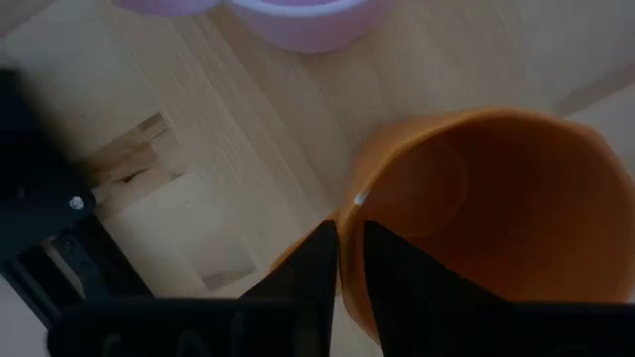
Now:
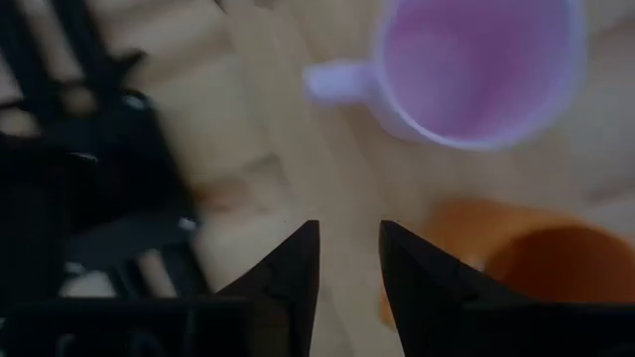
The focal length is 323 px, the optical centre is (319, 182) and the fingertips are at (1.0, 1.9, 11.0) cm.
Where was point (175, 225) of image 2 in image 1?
[66, 206]
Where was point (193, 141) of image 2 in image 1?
[72, 101]
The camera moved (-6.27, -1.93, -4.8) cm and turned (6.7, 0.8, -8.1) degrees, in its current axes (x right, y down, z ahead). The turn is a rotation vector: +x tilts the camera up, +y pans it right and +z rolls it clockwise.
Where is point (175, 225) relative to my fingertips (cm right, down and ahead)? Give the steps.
In image 1: (66, 206)
Lens distortion: small
Corrected for the turn = (66, 206) rotated by (-6.7, -0.8, 8.1) degrees = (53, 208)
Parallax in x = 53 - 175 = -122 px
Pixels from centre = 53 - 319 = -266 px
Depth = (focal length × move right - pixels from centre × move ahead) / parallax = (323 × (-6.27) - (-266) × (-4.8)) / (-122) = (-2025.21 - 1276.8) / (-122) = -3302.01 / (-122) = 27.1 cm
Right of the camera ≈ -12.3 cm
Down from the camera ≈ 3.7 cm
Offset = (right, down, depth) - fingertips = (-12.3, 3.7, 27.1) - (1.0, 1.9, 11.0) = (-13.3, 1.8, 16.1) cm
If I closed now, would that point be between the fingertips? no
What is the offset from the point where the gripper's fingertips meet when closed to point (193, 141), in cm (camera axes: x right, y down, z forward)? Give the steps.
In image 1: (72, 101)
Lens distortion: small
Corrected for the turn = (72, 101) rotated by (-6.7, -0.8, 8.1) degrees = (83, 106)
Parallax in x = 83 - 193 = -110 px
Pixels from centre = 83 - 319 = -236 px
Depth = (focal length × move right - pixels from centre × move ahead) / parallax = (323 × (-6.27) - (-236) × (-4.8)) / (-110) = (-2025.21 - 1132.8) / (-110) = -3158.01 / (-110) = 28.7 cm
Right of the camera = (x - centre x) × depth / focal length = (193 - 319) × 28.7 / 323 = -11.2 cm
Down from the camera = (y - centre y) × depth / focal length = (141 - 182) × 28.7 / 323 = -3.6 cm
Offset = (right, down, depth) - fingertips = (-11.2, -3.6, 28.7) - (1.0, 1.9, 11.0) = (-12.2, -5.5, 17.7) cm
If I closed now, would that point be between the fingertips? no
